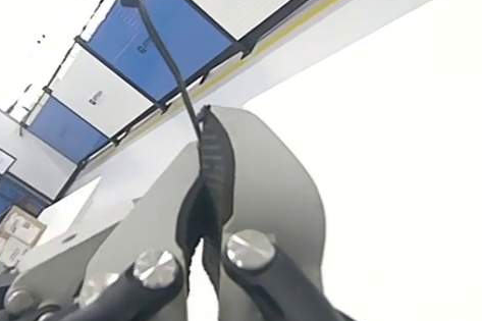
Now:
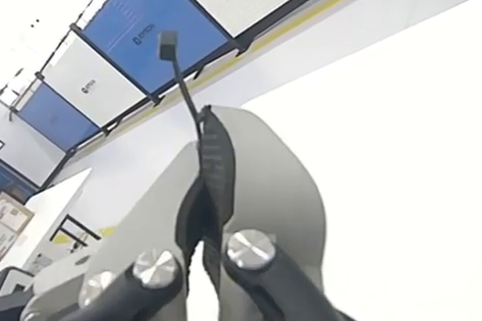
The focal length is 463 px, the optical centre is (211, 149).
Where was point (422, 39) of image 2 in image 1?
[424, 20]
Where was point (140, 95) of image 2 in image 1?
[147, 103]
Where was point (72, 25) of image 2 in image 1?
[77, 38]
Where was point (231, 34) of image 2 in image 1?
[235, 37]
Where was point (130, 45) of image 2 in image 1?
[135, 54]
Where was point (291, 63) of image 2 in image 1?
[297, 62]
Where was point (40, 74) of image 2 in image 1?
[47, 89]
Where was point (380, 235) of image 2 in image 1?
[390, 223]
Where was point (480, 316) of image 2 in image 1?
out of view
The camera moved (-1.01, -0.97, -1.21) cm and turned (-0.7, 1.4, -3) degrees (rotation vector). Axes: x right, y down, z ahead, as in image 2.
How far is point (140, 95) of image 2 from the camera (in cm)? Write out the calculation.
In image 1: (147, 103)
Lens distortion: small
With the camera's turn undone = (147, 103) rotated by (0.7, -1.4, 3) degrees = (138, 94)
Disparity in x = 138 - 140 = -2 px, too small to triangulate
Depth by eye ≈ 394.8 cm
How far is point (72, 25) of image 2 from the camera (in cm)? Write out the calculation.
In image 1: (77, 38)
Lens distortion: small
With the camera's turn undone = (77, 38) rotated by (0.7, -1.4, 3) degrees = (70, 24)
Disparity in x = 70 - 72 = -2 px, too small to triangulate
Depth by eye ≈ 369.4 cm
